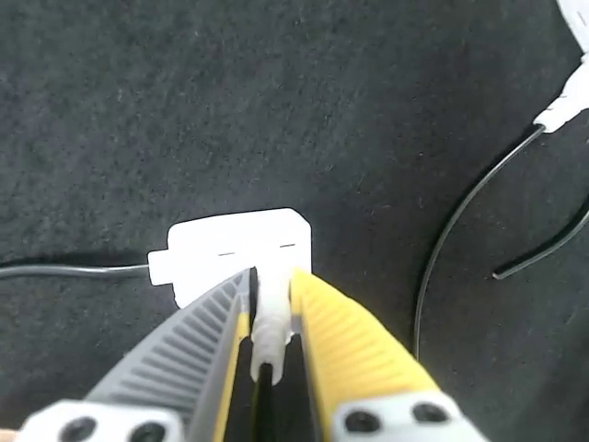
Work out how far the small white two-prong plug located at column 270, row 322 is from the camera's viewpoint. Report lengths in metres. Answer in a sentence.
Relative to the camera, the small white two-prong plug located at column 270, row 322 sits at a depth of 0.114 m.
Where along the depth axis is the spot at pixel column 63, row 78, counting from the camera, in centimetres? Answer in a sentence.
Seen from the camera, the spot at pixel column 63, row 78 lies at a depth of 14.1 cm.
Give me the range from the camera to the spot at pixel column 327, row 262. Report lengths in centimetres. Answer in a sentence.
Seen from the camera, the spot at pixel column 327, row 262 lies at a depth of 18.5 cm.
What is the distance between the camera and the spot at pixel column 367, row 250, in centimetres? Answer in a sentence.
The depth of the spot at pixel column 367, row 250 is 18.8 cm.
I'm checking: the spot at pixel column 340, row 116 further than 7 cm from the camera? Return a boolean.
True
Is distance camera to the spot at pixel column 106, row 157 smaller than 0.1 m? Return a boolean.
False
